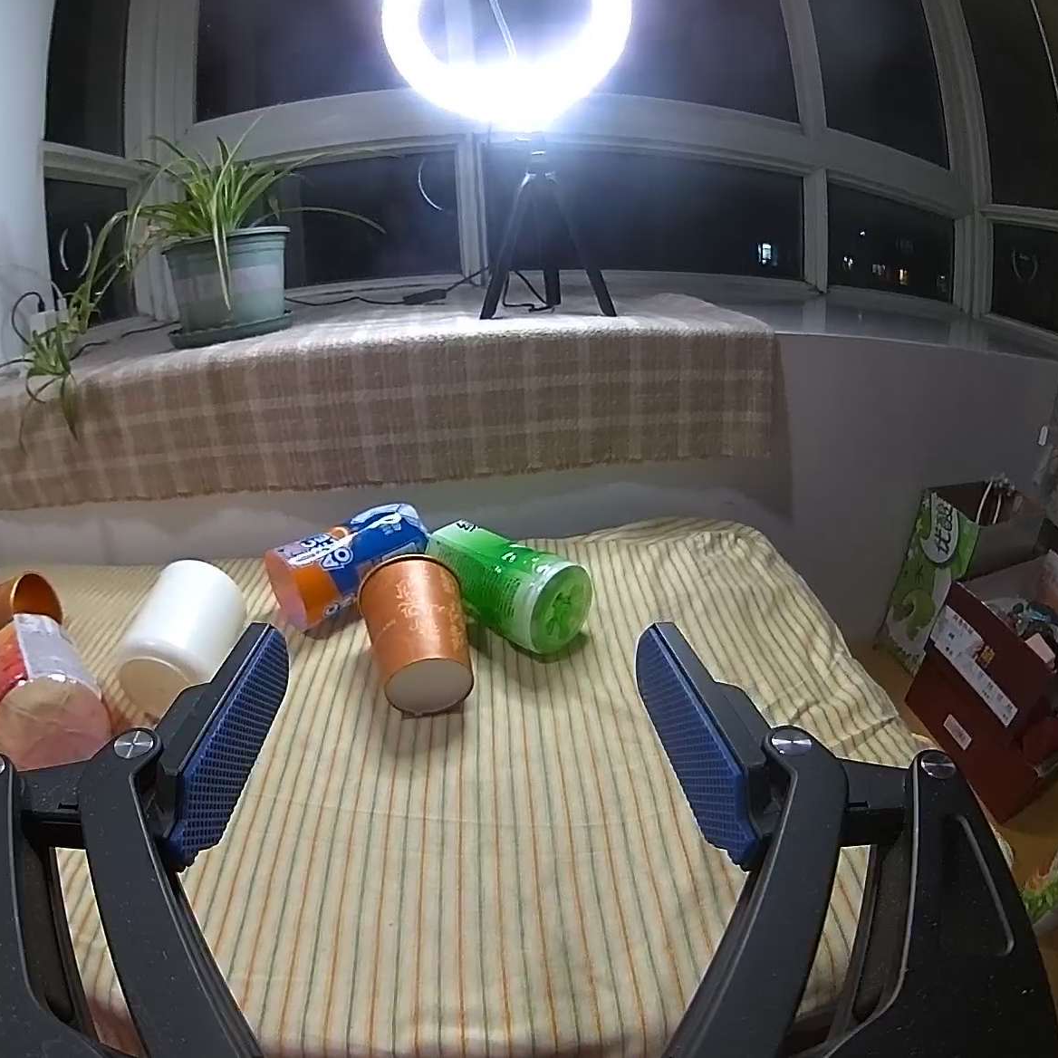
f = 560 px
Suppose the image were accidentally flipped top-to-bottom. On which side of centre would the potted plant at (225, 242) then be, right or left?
left
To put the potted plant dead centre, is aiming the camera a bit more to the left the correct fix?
yes
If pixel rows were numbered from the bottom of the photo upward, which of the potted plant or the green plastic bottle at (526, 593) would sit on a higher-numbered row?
the potted plant
